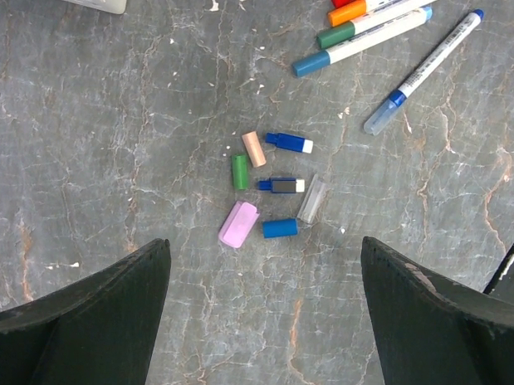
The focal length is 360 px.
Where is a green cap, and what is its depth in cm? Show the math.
Location: (335, 35)
Opposite edges: (318, 42), (354, 28)
Size in pixels = sqrt((354 - 318)^2 + (42 - 28)^2) = 39 px
Physical size ≈ 3.1 cm
Depth = focal length * physical size / size in pixels = 360 * 3.1 / 39 = 28.6 cm
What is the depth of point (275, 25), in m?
0.302
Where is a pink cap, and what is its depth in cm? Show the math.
Location: (242, 217)
Opposite edges: (227, 244), (250, 203)
Size in pixels = sqrt((250 - 227)^2 + (244 - 203)^2) = 47 px
Physical size ≈ 4.2 cm
Depth = focal length * physical size / size in pixels = 360 * 4.2 / 47 = 32.2 cm
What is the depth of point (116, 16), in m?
0.297
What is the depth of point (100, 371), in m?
0.087
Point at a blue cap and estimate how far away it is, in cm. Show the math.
Location: (310, 64)
Opposite edges: (293, 71), (329, 56)
Size in pixels = sqrt((329 - 293)^2 + (71 - 56)^2) = 39 px
Physical size ≈ 3.2 cm
Depth = focal length * physical size / size in pixels = 360 * 3.2 / 39 = 29.5 cm
